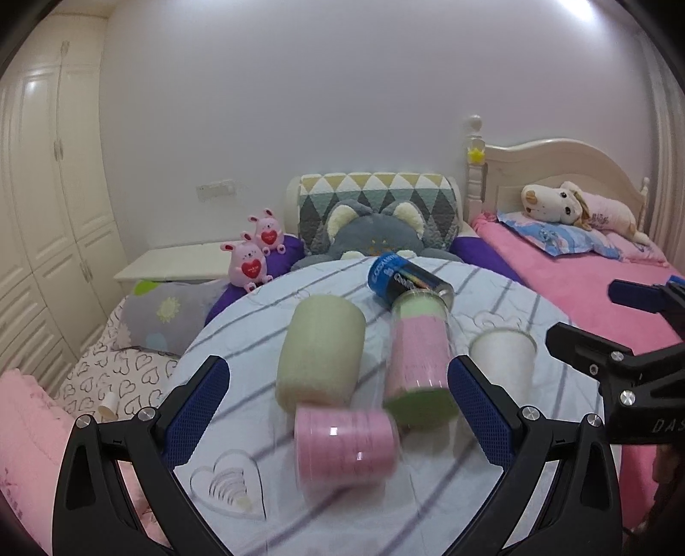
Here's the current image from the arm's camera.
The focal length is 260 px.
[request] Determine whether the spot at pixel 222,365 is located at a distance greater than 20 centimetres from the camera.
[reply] No
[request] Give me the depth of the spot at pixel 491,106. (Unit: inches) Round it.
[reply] Roughly 34 inches
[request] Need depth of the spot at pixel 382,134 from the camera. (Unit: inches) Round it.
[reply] Roughly 40 inches
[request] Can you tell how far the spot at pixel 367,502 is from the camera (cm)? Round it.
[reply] Roughly 14 centimetres
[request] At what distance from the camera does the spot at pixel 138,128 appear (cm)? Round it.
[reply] Roughly 102 centimetres
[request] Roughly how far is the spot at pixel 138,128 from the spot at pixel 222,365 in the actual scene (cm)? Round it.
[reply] Roughly 172 centimetres
